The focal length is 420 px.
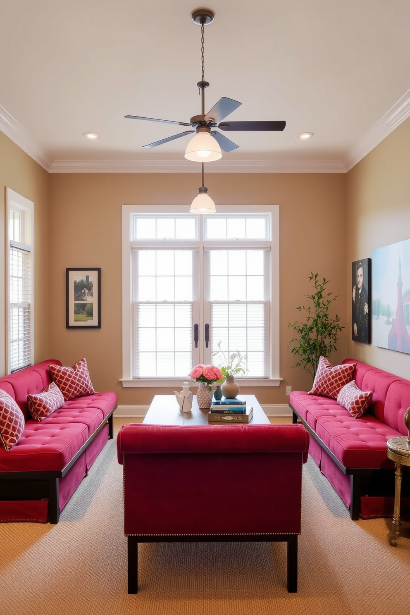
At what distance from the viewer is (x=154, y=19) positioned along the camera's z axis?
8.24 feet

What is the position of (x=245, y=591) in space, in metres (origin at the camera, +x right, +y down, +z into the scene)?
(0.20, 1.44, 2.10)

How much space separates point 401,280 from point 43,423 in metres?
3.28

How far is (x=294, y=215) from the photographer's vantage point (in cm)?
516

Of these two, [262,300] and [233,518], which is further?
[262,300]

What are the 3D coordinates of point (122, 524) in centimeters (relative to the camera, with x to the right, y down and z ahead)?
(-56, 146, 280)

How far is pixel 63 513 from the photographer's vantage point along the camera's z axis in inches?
115

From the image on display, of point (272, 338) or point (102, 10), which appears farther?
point (272, 338)

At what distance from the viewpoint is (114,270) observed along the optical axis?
202 inches

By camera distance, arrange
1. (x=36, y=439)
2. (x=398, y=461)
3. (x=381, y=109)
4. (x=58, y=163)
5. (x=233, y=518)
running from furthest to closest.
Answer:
(x=58, y=163)
(x=381, y=109)
(x=36, y=439)
(x=398, y=461)
(x=233, y=518)

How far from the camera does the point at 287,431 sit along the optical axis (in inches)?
81.3

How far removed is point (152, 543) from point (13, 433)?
1.18 meters

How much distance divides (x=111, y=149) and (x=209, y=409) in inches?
121

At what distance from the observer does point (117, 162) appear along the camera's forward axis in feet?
16.5

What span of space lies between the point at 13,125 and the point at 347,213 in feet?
12.5

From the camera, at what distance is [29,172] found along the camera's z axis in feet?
14.7

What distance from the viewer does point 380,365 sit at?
4152 mm

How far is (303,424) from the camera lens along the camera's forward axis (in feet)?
13.3

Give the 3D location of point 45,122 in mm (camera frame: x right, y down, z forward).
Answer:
(-1523, -1764, 3980)

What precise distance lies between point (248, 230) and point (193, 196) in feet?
2.63

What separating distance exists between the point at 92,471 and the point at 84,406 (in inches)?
23.6

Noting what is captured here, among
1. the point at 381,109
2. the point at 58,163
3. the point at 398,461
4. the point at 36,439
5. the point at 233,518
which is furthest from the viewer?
the point at 58,163

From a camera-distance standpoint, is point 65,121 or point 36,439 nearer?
point 36,439
